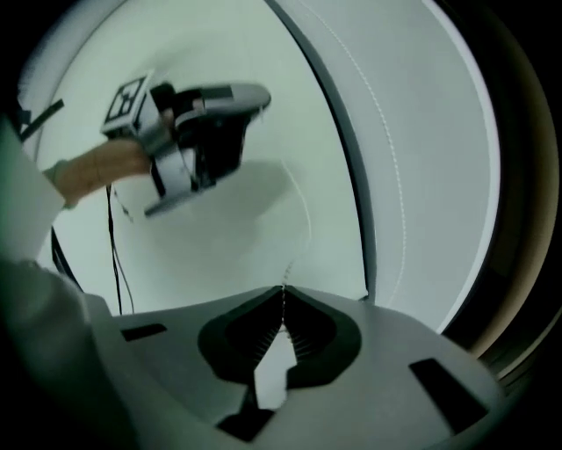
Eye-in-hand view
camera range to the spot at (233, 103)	0.107 metres.
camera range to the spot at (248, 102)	0.113 metres.
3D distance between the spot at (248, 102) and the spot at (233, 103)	0.018 metres.
